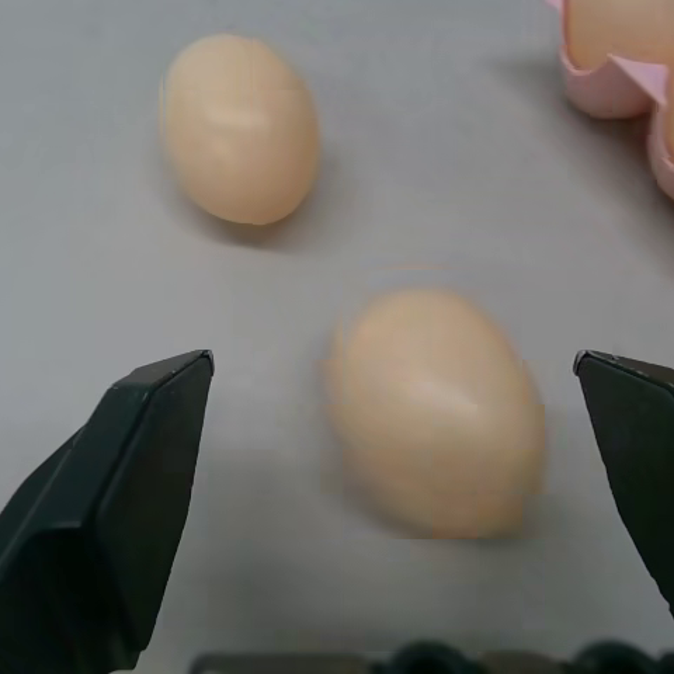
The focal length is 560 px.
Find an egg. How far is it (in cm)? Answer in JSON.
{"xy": [240, 134], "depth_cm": 12.0}
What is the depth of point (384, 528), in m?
0.109
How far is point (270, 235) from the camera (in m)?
0.144
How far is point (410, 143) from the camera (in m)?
0.166
